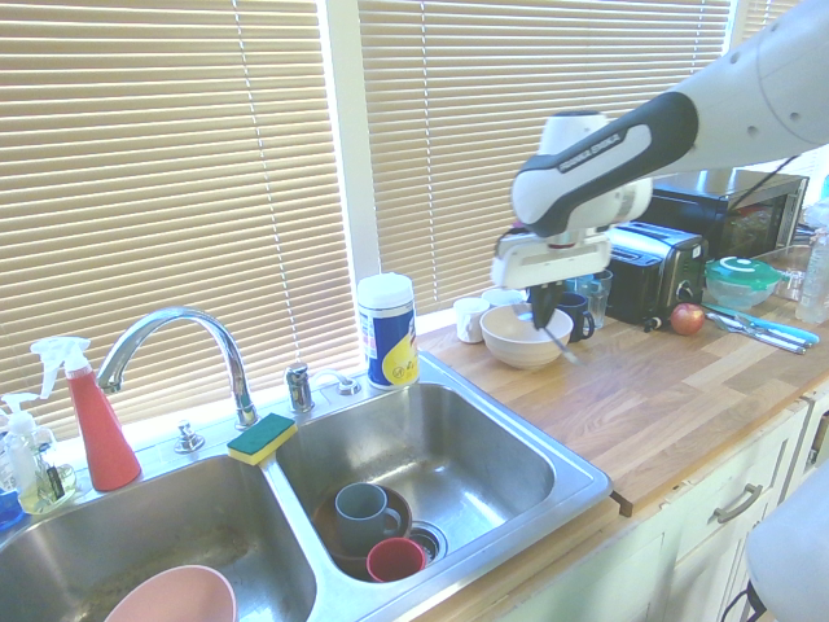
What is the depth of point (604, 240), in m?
0.799
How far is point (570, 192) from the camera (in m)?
0.566
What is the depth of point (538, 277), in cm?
80.0
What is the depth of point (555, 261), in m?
0.794
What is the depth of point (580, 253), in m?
0.806
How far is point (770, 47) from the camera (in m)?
0.415
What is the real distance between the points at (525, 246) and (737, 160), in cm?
33.4
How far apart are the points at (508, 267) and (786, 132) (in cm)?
40.2
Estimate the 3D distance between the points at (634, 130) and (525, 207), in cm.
16.8
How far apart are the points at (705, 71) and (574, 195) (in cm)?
16.2
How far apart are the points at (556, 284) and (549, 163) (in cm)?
28.0
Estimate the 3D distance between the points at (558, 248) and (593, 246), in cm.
7.5
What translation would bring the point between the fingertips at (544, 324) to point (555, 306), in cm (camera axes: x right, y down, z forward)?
1.0, -3.1, -3.0
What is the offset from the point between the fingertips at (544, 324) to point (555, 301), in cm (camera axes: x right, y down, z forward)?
0.8, -4.0, -3.6
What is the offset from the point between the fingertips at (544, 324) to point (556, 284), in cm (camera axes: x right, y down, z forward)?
0.5, -6.7, -5.4
